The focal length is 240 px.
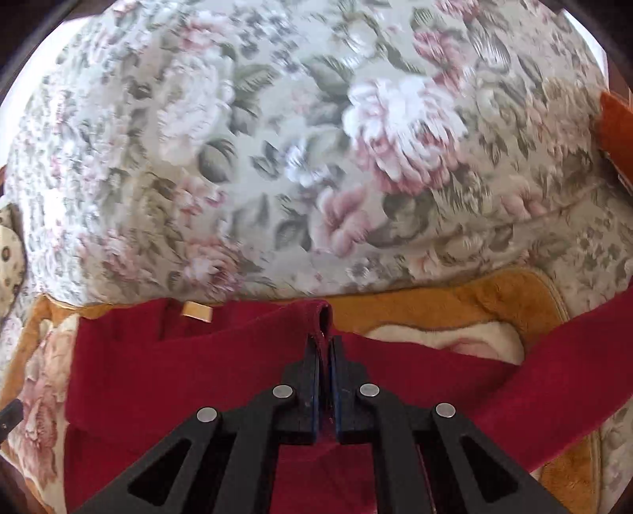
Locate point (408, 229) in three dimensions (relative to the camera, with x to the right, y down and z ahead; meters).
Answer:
(0.084, -0.048, 0.216)

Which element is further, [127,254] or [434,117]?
[127,254]

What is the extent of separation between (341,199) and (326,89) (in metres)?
0.110

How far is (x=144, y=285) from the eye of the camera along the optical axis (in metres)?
0.273

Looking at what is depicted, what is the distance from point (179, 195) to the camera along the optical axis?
0.215 m

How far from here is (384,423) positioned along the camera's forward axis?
0.198 ft

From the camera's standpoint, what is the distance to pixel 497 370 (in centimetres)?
15.1

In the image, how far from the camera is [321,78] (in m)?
0.168

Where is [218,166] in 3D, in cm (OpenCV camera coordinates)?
(-9.7, -11.1, 20.5)

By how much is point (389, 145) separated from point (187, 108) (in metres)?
0.211

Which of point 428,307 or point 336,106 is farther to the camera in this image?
point 428,307

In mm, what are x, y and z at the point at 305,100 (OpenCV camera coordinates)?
(-12, -166, 179)

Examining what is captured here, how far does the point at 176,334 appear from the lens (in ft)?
0.803

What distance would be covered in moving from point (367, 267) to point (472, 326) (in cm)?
12.4

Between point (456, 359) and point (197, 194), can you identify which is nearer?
point (456, 359)

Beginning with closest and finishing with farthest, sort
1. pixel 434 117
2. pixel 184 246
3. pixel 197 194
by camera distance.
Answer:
1. pixel 434 117
2. pixel 197 194
3. pixel 184 246

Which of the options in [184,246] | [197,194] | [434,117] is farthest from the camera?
[184,246]

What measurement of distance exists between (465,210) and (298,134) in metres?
0.173

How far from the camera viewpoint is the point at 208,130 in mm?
192

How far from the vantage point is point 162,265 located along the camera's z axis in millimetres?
254

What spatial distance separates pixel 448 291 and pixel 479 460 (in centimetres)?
22.2

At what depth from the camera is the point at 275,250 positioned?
238mm

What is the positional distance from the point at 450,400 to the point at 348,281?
0.155m
